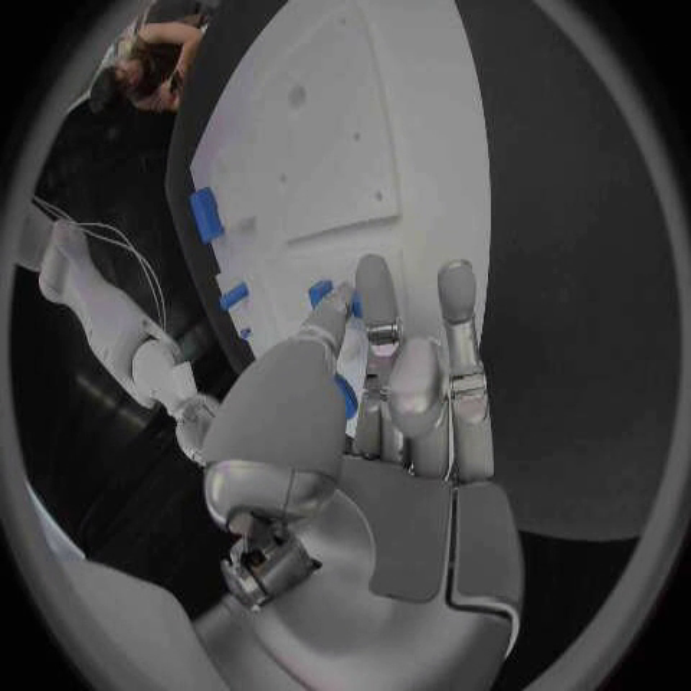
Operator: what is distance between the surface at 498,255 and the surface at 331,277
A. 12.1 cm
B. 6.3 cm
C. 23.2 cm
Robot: A
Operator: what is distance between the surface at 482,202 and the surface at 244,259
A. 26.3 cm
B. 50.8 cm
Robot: A
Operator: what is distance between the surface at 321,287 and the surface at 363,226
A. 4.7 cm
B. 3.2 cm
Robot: A
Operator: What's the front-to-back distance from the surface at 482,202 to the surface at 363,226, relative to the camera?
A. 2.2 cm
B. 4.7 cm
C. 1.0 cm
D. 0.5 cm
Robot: B
